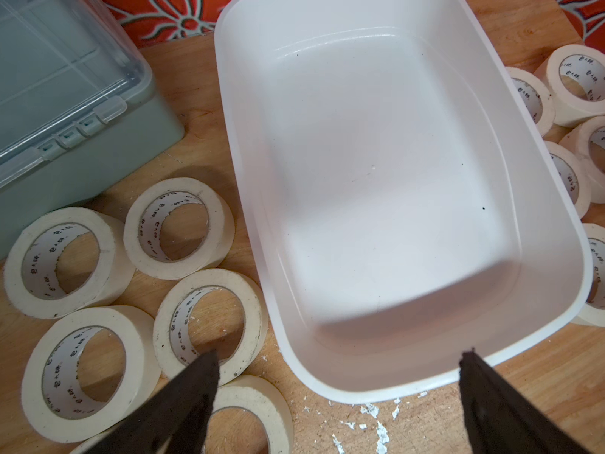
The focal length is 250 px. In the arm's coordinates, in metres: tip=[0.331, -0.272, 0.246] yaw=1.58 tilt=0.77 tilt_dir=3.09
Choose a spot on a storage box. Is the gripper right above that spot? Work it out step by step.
Storage box: pixel (361, 166)
Where the gripper would land: (323, 322)
Gap right in the picture ≈ 0.051 m
Gap up in the picture ≈ 0.197 m
Picture right, in the arm's axes = (cos(yaw), sin(yaw)) = (cos(1.58), sin(1.58)) = (-0.009, 1.000)
Picture up, in the arm's axes = (-sin(yaw), cos(yaw)) = (-1.000, -0.009)
Move = gap right × picture right + gap up × picture up = 0.051 × (-0.009, 1.000) + 0.197 × (-1.000, -0.009) = (-0.197, 0.049) m
Goal = tip + move = (0.331, -0.272) + (-0.197, 0.049) = (0.134, -0.223) m
Length of the move = √((-0.197)² + 0.049²) = 0.203 m
Lined up (within 0.02 m)? 0.203 ≥ 0.02, so no
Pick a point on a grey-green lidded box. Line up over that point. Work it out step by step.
Grey-green lidded box: pixel (47, 98)
Where the gripper would land: (323, 322)
Gap right in the picture ≈ -0.226 m
Gap up in the picture ≈ 0.167 m
Picture right, in the arm's axes = (cos(yaw), sin(yaw)) = (cos(1.58), sin(1.58)) = (-0.009, 1.000)
Picture up, in the arm's axes = (-sin(yaw), cos(yaw)) = (-1.000, -0.009)
Move = gap right × picture right + gap up × picture up = -0.226 × (-0.009, 1.000) + 0.167 × (-1.000, -0.009) = (-0.165, -0.228) m
Goal = tip + move = (0.331, -0.272) + (-0.165, -0.228) = (0.166, -0.500) m
Length of the move = √((-0.165)² + (-0.228)²) = 0.281 m
Lined up to begin with (within 0.02 m)? 0.281 ≥ 0.02, so no
